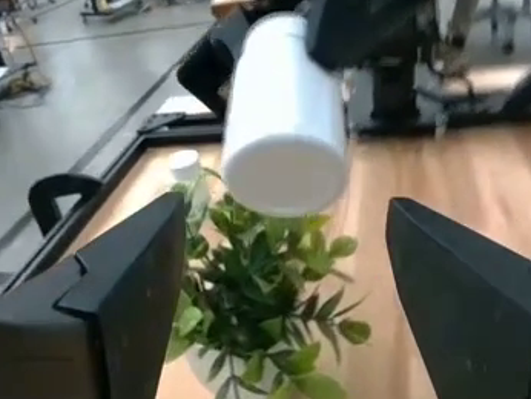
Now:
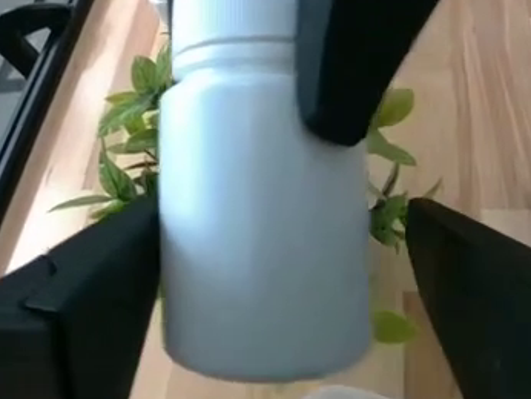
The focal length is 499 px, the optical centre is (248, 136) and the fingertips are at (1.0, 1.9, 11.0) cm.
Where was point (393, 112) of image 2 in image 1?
[342, 248]
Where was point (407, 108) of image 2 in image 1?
[351, 246]
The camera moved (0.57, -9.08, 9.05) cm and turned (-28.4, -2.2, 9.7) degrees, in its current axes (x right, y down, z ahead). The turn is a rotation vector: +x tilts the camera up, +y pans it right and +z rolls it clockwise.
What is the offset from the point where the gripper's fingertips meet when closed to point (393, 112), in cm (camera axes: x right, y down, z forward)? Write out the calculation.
Same point in image 1: (342, 248)
Lens distortion: small
Without the rotation = (342, 248) rotated by (28.4, 2.2, -9.7) degrees = (361, -24)
Shift in y = -24 - 112 = -136 px
Pixels from centre = -24 - 136 = -160 px
Depth = (focal length * move down - pixels from centre * move ahead) / shift = (499 * (-9.08) - (-160) * 9.05) / (-136) = (-4530.92 - (-1448)) / (-136) = -3082.92 / (-136) = 22.7 cm
Right of the camera = (x - centre x) * depth / focal length = (393 - 248) * 22.7 / 499 = 6.6 cm
Down from the camera = (y - centre y) * depth / focal length = (112 - 136) * 22.7 / 499 = -1.1 cm
From the fingertips = (right, down, depth) - fingertips = (6.6, -1.1, 22.7) - (1.0, 1.9, 11.0) = (5.6, -3.0, 11.7) cm
Between the fingers? no
